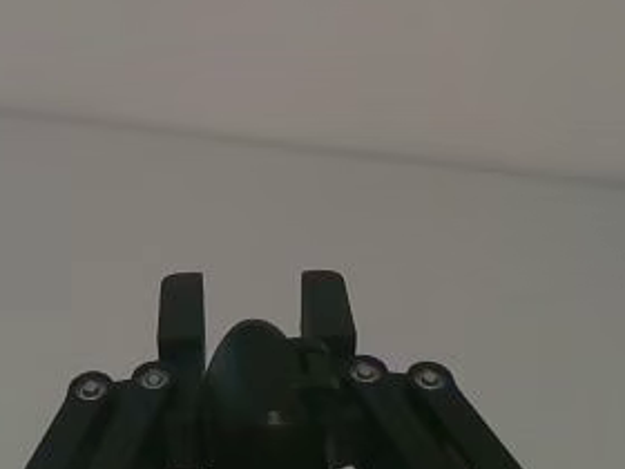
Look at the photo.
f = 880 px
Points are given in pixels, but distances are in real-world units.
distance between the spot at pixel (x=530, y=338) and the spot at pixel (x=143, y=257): 20.6 cm
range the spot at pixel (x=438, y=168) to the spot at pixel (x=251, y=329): 47.3 cm
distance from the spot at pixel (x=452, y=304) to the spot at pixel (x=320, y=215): 10.5 cm
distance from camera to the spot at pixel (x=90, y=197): 53.2 cm
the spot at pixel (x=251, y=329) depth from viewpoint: 15.1 cm
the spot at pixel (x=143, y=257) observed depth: 48.4 cm
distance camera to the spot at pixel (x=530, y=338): 46.0 cm
